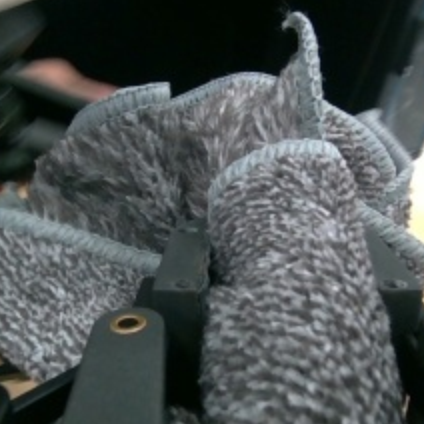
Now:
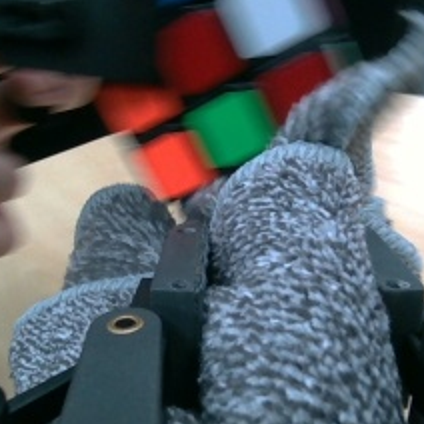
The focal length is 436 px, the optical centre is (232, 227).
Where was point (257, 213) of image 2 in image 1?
moved
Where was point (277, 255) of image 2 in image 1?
moved
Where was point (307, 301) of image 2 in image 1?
moved
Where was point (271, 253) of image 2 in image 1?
moved
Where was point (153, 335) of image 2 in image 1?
on the gripper
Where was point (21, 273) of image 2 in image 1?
out of view
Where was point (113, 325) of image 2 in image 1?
on the gripper
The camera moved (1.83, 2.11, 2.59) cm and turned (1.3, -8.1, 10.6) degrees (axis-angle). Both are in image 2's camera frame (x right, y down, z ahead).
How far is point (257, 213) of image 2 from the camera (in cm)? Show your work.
Match in image 1: it moved, so can't triangulate
Estimated depth: about 8.1 cm
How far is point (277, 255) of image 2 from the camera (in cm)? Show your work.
Match in image 1: it moved, so can't triangulate
Estimated depth: about 7.3 cm
